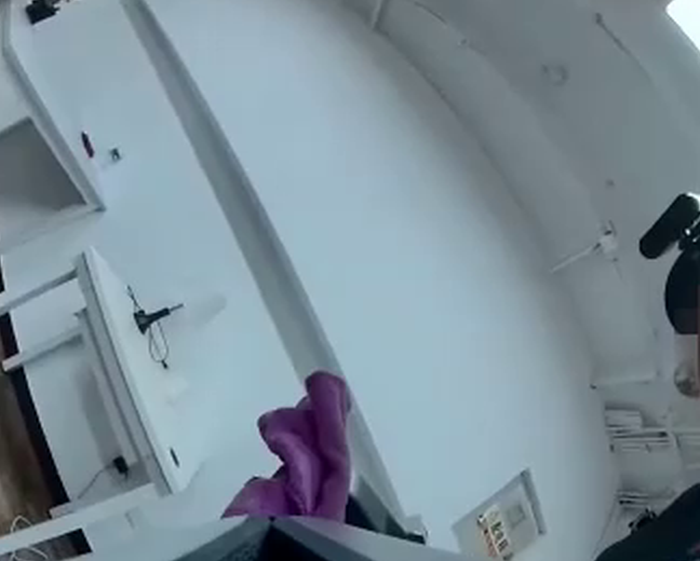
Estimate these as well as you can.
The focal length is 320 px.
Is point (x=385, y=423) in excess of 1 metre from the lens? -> Yes.
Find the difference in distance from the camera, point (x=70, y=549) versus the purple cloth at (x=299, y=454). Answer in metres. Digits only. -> 0.55
